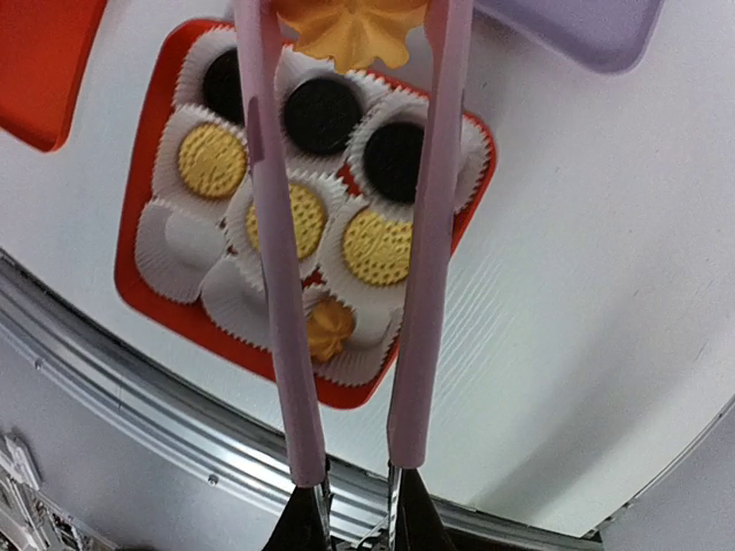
Along the camera's viewing axis, the spot at pixel (x=410, y=219) is 22 centimeters out.
Looking through the camera, the spot at pixel (x=137, y=280) is about 25 centimeters away.
Measured point to point, the spot at pixel (x=293, y=210) and the spot at pixel (x=564, y=44) are 20 centimeters apart.
The camera sees the spot at pixel (x=236, y=185) at a depth of 24 centimeters.
The spot at pixel (x=511, y=490) is at a depth of 32 centimeters.
In this image, the depth of the spot at pixel (x=358, y=210) is roughly 23 centimeters.
The distance from the camera to the spot at pixel (x=293, y=210) is 24 centimeters.
